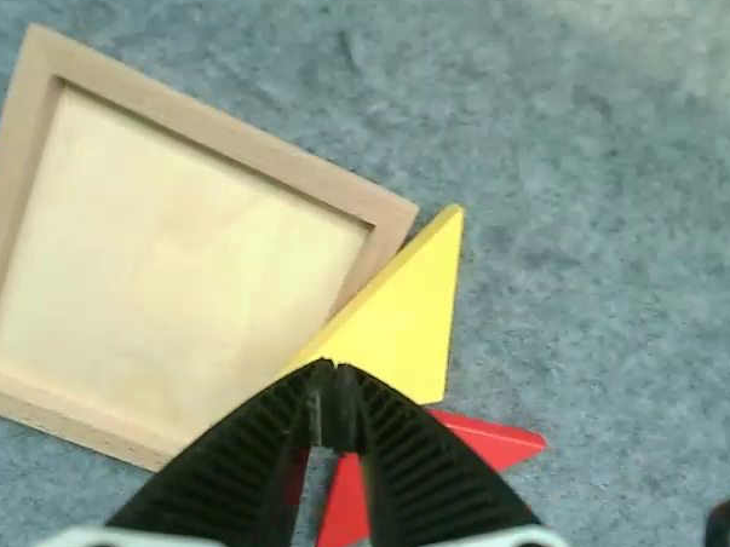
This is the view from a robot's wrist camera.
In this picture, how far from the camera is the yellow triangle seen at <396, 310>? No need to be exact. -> 0.16m, roughly.
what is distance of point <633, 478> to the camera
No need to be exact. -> About 0.20m.
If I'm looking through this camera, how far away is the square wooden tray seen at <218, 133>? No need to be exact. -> That's 0.16m.
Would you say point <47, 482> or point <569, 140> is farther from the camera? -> It's point <47, 482>.
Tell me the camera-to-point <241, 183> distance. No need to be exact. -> Maybe 0.17m.
